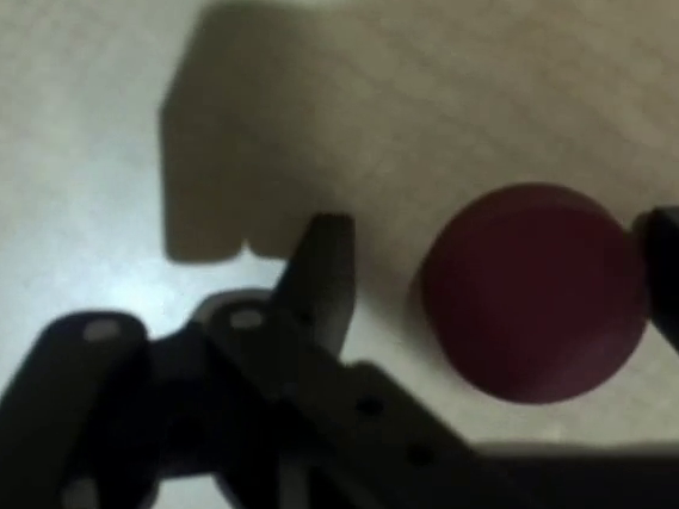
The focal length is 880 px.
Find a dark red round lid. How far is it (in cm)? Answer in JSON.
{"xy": [535, 306], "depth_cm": 15.6}
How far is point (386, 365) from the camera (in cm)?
17.1
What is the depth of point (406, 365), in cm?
17.1
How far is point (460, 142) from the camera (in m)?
0.160
